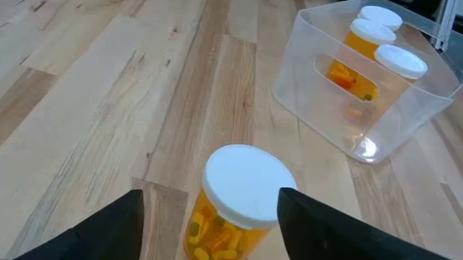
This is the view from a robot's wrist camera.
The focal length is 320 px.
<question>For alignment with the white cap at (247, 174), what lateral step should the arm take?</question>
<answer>0.020 metres right</answer>
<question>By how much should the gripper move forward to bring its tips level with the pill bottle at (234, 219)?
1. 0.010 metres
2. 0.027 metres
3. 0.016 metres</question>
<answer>2.</answer>
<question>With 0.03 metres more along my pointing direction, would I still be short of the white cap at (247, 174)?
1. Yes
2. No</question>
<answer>1.</answer>
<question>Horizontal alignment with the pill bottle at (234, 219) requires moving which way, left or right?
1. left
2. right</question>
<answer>2.</answer>
